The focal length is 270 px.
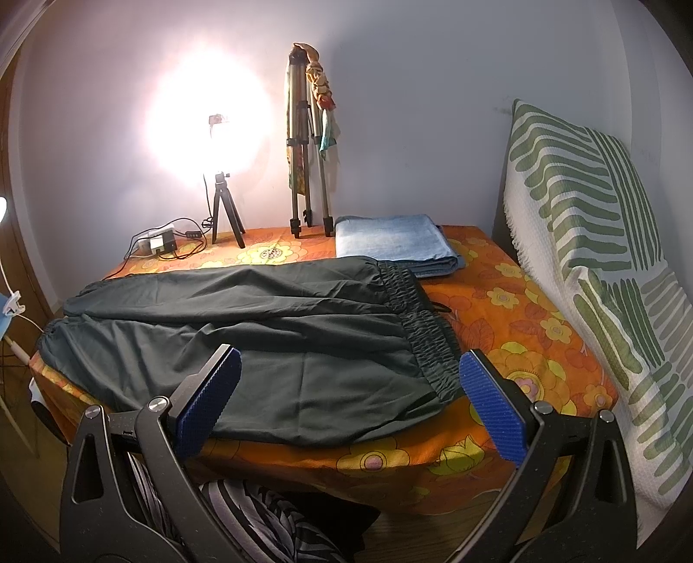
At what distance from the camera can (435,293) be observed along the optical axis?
1.481ft

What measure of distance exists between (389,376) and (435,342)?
7.5 centimetres

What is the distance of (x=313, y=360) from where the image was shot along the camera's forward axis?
317 mm

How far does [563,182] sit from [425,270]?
1.329 feet

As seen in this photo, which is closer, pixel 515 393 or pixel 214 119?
pixel 515 393

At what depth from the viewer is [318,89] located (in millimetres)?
487

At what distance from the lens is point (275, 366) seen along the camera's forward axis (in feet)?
1.020

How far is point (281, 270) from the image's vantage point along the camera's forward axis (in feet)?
1.560

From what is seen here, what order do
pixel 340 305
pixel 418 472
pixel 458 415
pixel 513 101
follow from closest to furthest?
pixel 418 472, pixel 458 415, pixel 340 305, pixel 513 101

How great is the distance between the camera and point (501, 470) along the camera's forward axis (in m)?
0.210

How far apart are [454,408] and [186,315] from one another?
16.01 inches

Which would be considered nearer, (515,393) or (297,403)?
(515,393)

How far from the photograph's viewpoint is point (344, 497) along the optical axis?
0.721 ft

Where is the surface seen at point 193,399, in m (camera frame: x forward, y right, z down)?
(0.070, -0.050, 0.040)

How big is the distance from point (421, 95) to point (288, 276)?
56.4 centimetres

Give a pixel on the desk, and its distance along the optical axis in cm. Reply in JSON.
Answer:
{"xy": [520, 312], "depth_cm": 39.2}

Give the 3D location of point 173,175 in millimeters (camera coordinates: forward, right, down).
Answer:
(653, -536, -314)

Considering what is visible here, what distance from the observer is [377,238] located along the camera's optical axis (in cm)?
57.1
